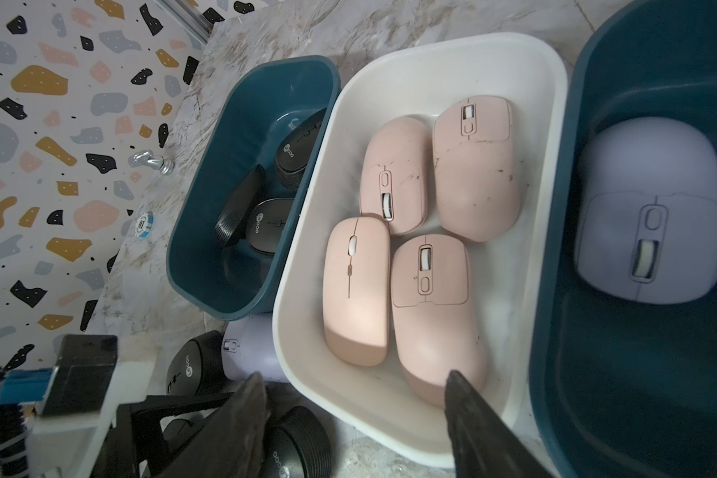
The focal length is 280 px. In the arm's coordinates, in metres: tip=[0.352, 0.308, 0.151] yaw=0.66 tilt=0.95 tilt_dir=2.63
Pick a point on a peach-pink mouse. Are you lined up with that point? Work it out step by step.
Peach-pink mouse: at (437, 335)
Spot straight below the gripper: (431, 371)
Offset right in the picture ≈ 0.007 m
Offset up in the picture ≈ 0.020 m
Picture right, in the arm's axes = (cos(yaw), sin(yaw)) = (cos(0.66), sin(0.66)) = (0.790, 0.613)
Picture up, in the arm's axes = (-sin(yaw), cos(yaw)) = (-0.613, 0.790)
Move = offset right × picture right + offset up × picture up = 0.007 × (0.790, 0.613) + 0.020 × (-0.613, 0.790) = (-0.007, 0.020) m
New position = tip + move = (0.352, 0.308) + (-0.007, 0.020) = (0.345, 0.328) m
Distance to move = √((-0.007)² + 0.020²) = 0.021 m
Lined up (within 0.02 m)? 0.021 ≥ 0.02, so no
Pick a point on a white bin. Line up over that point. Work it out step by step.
White bin: at (415, 81)
Spot straight below the gripper: (431, 371)
Offset right in the picture ≈ 0.012 m, ignoring height (the point only appears left of the landing spot because of the viewpoint)
Offset up in the picture ≈ 0.207 m
Picture right, in the arm's axes = (cos(yaw), sin(yaw)) = (cos(0.66), sin(0.66)) = (0.790, 0.613)
Picture up, in the arm's axes = (-sin(yaw), cos(yaw)) = (-0.613, 0.790)
Move = offset right × picture right + offset up × picture up = 0.012 × (0.790, 0.613) + 0.207 × (-0.613, 0.790) = (-0.117, 0.171) m
New position = tip + move = (0.352, 0.308) + (-0.117, 0.171) = (0.235, 0.479) m
Distance to move = √((-0.117)² + 0.171²) = 0.207 m
Lined up before the move (within 0.02 m)? 0.207 ≥ 0.02, so no
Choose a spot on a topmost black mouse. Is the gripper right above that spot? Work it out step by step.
Topmost black mouse: at (294, 150)
Spot straight below the gripper: (431, 371)
Offset right in the picture ≈ -0.123 m
Offset up in the picture ≈ 0.194 m
Picture right, in the arm's axes = (cos(yaw), sin(yaw)) = (cos(0.66), sin(0.66)) = (0.790, 0.613)
Picture up, in the arm's axes = (-sin(yaw), cos(yaw)) = (-0.613, 0.790)
Move = offset right × picture right + offset up × picture up = -0.123 × (0.790, 0.613) + 0.194 × (-0.613, 0.790) = (-0.216, 0.078) m
New position = tip + move = (0.352, 0.308) + (-0.216, 0.078) = (0.136, 0.386) m
Distance to move = √((-0.216)² + 0.078²) = 0.230 m
Lined up (within 0.02 m)? 0.230 ≥ 0.02, so no
